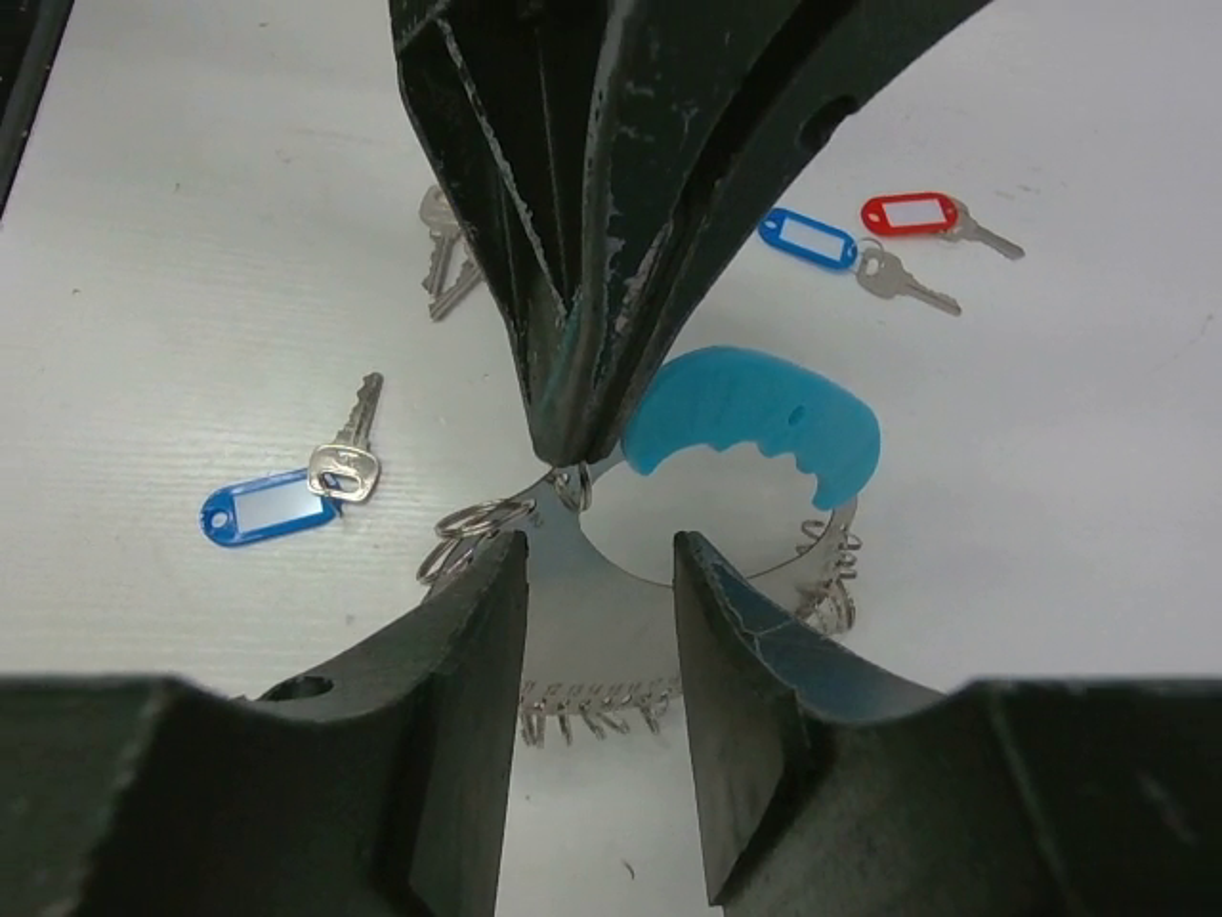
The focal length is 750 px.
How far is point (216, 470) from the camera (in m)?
0.270
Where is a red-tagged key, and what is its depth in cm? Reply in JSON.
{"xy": [927, 211], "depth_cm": 35.9}
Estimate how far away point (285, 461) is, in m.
0.275
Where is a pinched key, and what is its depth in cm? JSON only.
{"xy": [881, 272], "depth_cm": 34.7}
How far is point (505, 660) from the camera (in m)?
0.114
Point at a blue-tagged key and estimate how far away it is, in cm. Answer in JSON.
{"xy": [264, 507], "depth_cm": 26.7}
